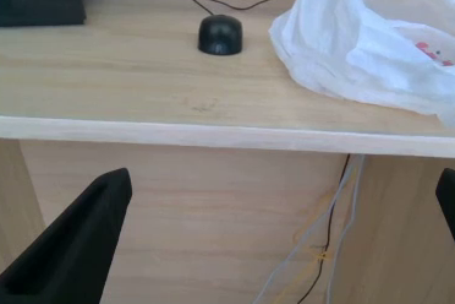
is the mouse thinner than 7.9 cm across
Yep.
Now find how far the mouse located at x=218, y=31 is from the bag located at x=438, y=20.
Approximately 26.9 cm.
